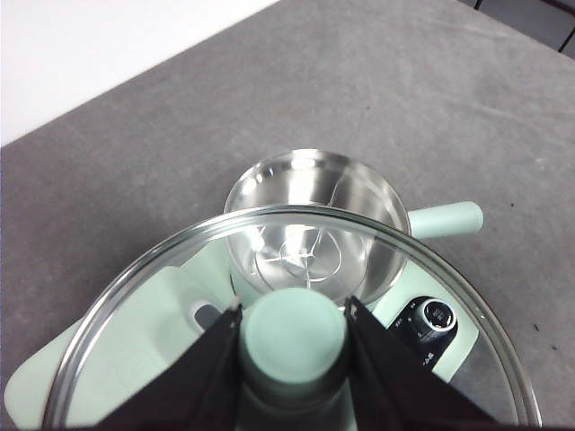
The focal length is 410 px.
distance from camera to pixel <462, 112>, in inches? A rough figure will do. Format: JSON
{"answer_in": 25}
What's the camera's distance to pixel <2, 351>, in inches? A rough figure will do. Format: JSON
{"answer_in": 16}
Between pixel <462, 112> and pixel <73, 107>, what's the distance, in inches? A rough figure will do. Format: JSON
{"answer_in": 22}
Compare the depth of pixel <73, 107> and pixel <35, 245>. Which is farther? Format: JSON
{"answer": "pixel <73, 107>"}
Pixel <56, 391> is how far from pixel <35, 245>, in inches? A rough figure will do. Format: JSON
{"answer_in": 15}
